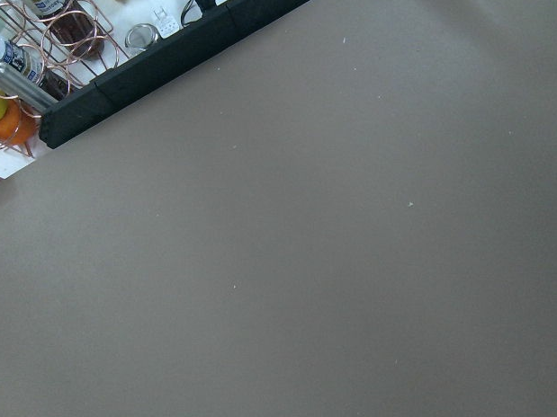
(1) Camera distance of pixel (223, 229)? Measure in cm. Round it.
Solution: Around 48 centimeters.
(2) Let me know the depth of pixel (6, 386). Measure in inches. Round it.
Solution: Around 19 inches.
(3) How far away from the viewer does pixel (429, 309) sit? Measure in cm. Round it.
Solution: Around 42 centimeters.
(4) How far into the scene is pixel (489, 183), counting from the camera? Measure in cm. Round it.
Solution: Around 44 centimeters.
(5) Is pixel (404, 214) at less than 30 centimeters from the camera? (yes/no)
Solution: No.
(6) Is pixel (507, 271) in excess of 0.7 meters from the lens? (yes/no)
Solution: No.
